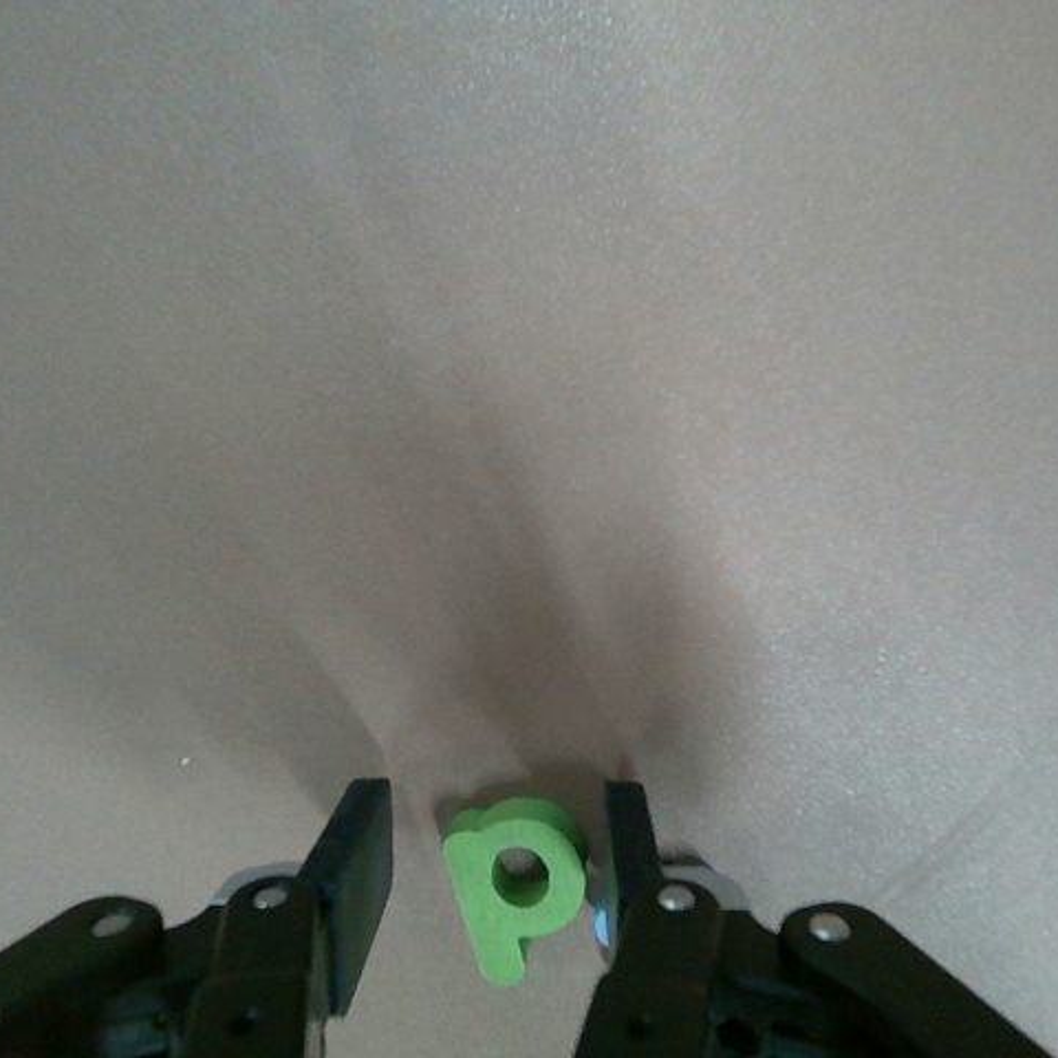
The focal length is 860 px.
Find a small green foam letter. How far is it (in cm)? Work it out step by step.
Pixel: (508, 909)
Edges: (461, 905), (582, 870)
Span in pixels = sqrt((582 - 461)^2 + (905 - 870)^2) = 126 px
Physical span: about 2.3 cm
Distance = focal length * physical span / span in pixels = 860 * 2.3 / 126 = 15.7 cm
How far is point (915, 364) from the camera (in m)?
0.138
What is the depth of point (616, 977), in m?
0.093
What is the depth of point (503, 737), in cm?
15.4
